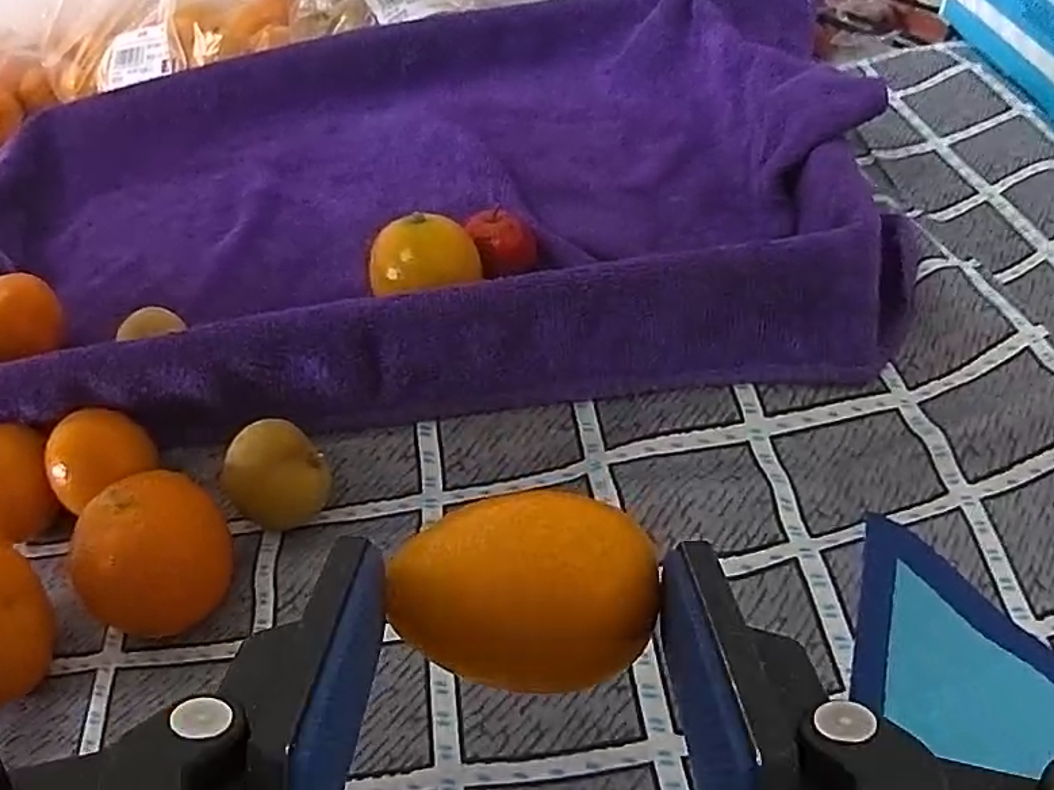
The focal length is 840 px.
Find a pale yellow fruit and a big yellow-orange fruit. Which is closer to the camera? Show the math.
Pale yellow fruit: pixel (275, 472), depth ≈ 19.3 cm
Big yellow-orange fruit: pixel (525, 590), depth ≈ 10.5 cm
Comparison: 10.5 < 19.3
Closer: big yellow-orange fruit
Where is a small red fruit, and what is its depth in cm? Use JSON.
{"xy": [505, 238], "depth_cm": 24.6}
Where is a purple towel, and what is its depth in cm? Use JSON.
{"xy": [482, 134], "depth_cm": 32.7}
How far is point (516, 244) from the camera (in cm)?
24.6
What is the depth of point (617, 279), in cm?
20.3
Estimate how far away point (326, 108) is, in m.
0.36
